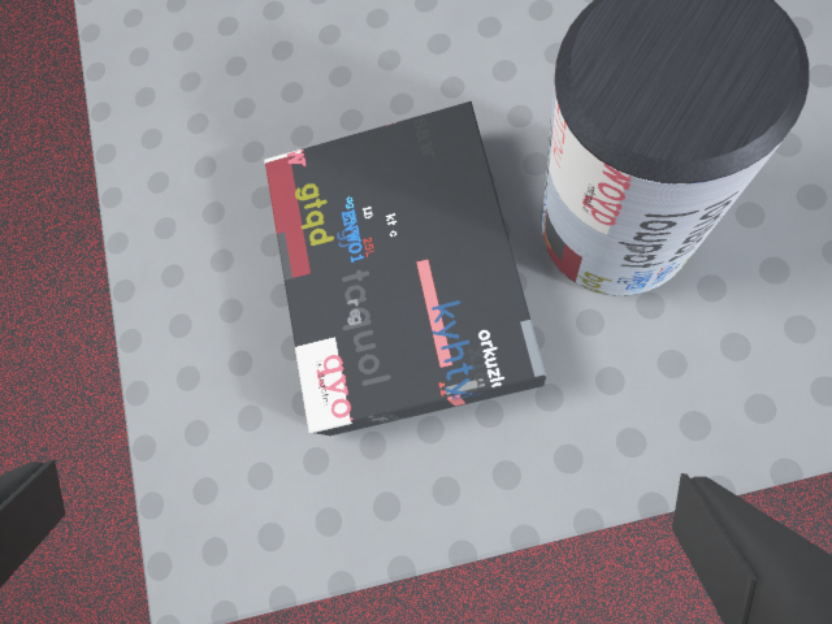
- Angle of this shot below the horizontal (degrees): 73
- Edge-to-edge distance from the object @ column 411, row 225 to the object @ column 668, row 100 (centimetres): 1.7
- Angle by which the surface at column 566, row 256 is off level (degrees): 90
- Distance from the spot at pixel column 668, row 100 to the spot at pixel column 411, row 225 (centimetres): 12.4
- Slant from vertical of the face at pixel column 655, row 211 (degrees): 0
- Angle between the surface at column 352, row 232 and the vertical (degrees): 90
